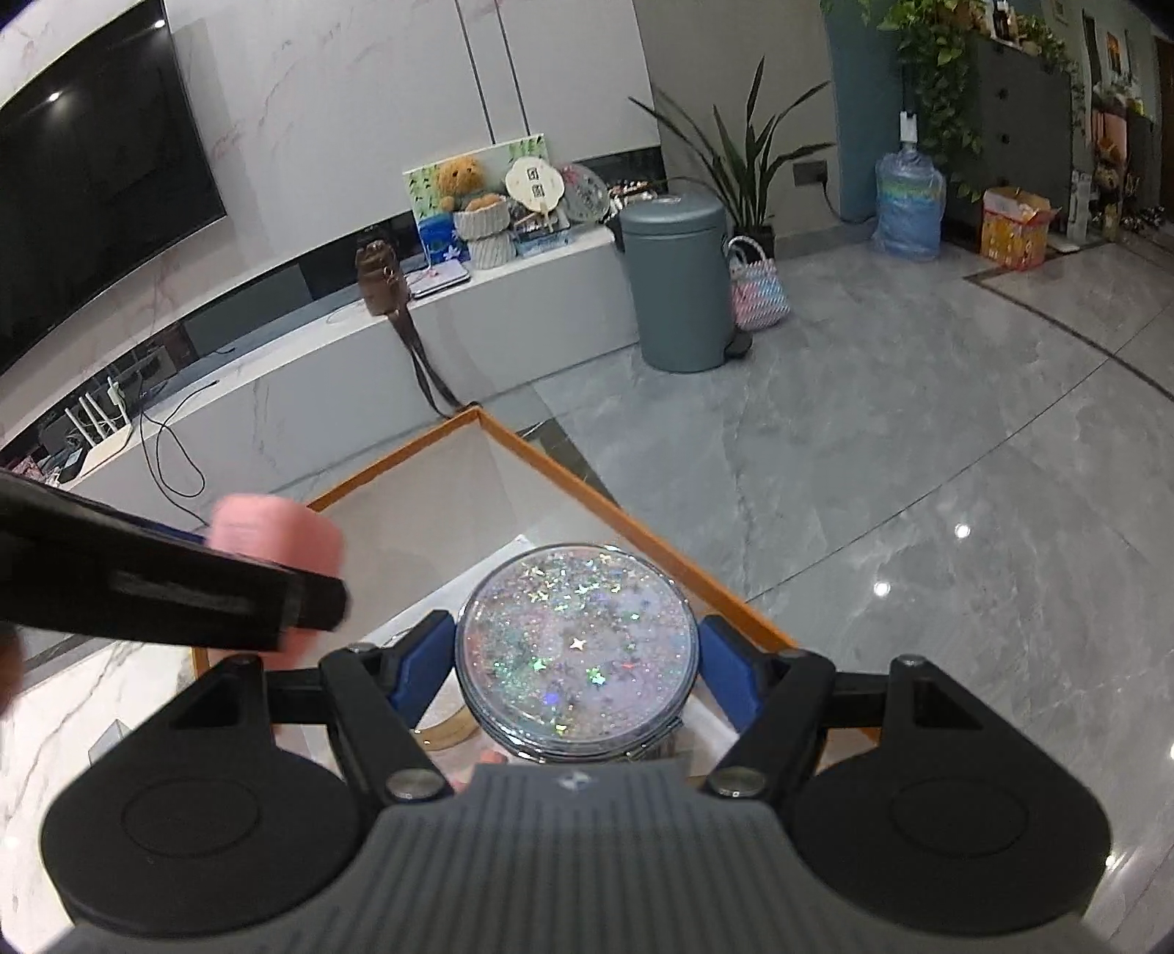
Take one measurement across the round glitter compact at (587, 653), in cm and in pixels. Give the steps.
Actual span ≈ 5.9 cm
Opposite edges: (456, 653), (698, 653)
Span in pixels = 698 − 456 = 242 px
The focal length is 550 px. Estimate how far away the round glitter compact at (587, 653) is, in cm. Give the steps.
Depth = focal length × actual span ÷ span in pixels = 550 × 5.9 ÷ 242 = 13.4 cm
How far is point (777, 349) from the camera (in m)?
1.30
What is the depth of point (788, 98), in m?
1.37
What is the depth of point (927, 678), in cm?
7.6
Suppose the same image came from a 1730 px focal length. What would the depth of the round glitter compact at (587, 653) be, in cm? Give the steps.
Depth = focal length × actual span ÷ span in pixels = 1730 × 5.9 ÷ 242 = 42.2 cm
